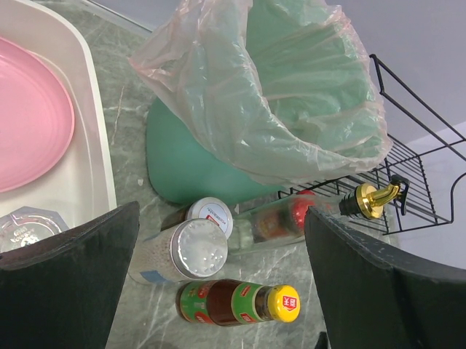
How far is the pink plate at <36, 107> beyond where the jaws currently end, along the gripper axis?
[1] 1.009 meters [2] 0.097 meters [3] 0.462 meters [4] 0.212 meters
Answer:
[4] 0.212 meters
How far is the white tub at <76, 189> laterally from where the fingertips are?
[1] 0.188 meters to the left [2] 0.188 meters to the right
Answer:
[1] 0.188 meters to the left
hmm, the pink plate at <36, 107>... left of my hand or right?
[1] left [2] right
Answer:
[1] left
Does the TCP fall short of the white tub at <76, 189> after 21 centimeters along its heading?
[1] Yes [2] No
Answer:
[2] No
